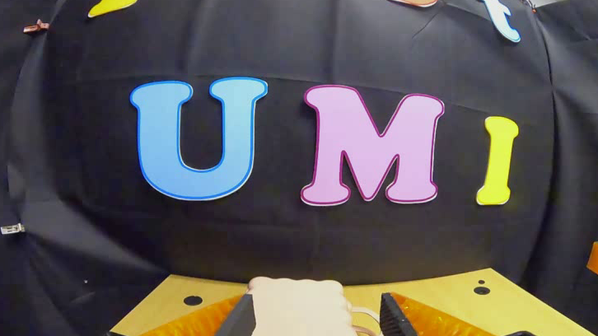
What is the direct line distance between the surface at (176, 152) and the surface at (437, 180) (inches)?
~26.0 inches.
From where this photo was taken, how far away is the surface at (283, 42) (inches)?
~22.5 inches.
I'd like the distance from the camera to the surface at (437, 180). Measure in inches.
~25.4 inches.
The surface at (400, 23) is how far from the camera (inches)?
~23.0 inches.
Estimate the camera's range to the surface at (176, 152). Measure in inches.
~22.6 inches.
